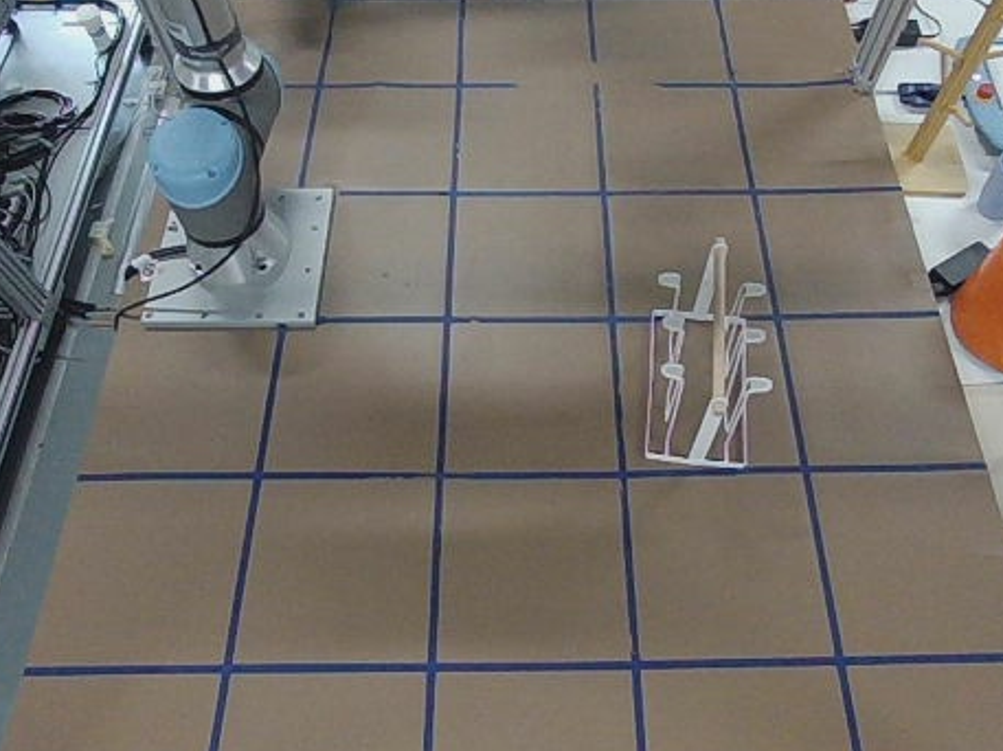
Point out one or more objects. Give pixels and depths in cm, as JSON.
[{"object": "wooden mug tree stand", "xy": [933, 161], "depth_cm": 140.6}, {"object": "white wire cup rack", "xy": [699, 394], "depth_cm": 111.8}, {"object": "black power adapter", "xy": [944, 277], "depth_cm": 125.6}]
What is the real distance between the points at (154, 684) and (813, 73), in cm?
137.5
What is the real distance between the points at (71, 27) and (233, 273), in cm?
184.9
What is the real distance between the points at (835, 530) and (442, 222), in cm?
71.8
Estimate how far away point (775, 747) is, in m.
0.897
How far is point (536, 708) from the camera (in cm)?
92.1
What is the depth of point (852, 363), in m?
1.141
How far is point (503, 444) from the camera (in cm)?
108.4
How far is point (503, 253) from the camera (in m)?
1.240
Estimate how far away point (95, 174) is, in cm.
221.7
